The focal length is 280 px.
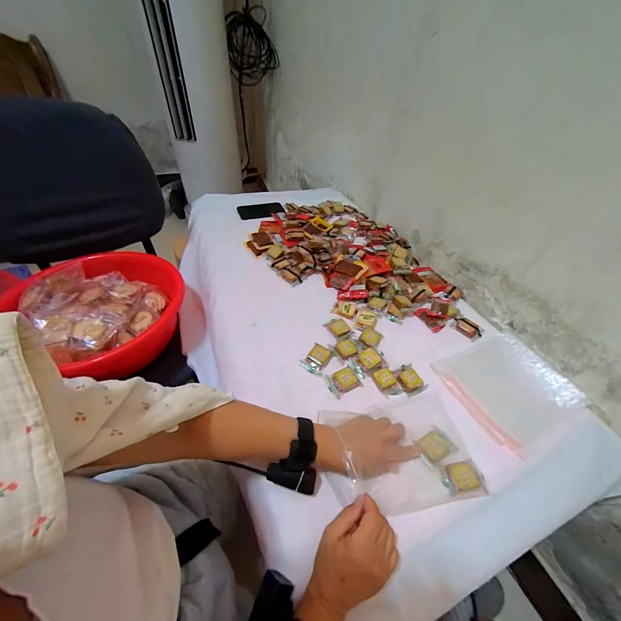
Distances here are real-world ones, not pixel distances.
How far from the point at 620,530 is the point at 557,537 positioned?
149mm

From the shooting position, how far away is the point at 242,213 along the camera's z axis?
0.945 meters

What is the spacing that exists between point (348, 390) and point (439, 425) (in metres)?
0.164

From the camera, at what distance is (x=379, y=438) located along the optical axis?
1.357 ft

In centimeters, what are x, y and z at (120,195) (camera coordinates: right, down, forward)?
(-48.1, -29.2, 71.0)

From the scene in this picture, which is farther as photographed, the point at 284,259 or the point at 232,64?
the point at 232,64

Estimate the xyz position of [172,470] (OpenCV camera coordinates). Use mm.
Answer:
(-227, 264, 464)

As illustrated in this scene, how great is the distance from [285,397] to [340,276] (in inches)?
13.33

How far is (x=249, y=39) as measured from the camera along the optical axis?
1.425 meters

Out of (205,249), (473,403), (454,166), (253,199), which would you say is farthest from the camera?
(253,199)

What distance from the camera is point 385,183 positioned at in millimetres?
923

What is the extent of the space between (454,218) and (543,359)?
376 millimetres

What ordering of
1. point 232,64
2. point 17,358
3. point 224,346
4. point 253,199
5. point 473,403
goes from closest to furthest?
point 17,358
point 473,403
point 224,346
point 253,199
point 232,64

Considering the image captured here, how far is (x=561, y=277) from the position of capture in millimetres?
524

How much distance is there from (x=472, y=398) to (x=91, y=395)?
57.1 centimetres

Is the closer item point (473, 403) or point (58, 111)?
point (473, 403)

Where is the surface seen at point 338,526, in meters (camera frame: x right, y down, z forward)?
(0.034, 0.264, 0.343)

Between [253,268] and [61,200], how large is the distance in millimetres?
478

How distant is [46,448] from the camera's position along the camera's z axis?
152mm

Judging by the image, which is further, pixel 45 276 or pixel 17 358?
pixel 45 276

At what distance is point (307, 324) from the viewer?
0.624m

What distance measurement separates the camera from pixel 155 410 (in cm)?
27.3

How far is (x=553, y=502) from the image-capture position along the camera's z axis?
0.415 meters
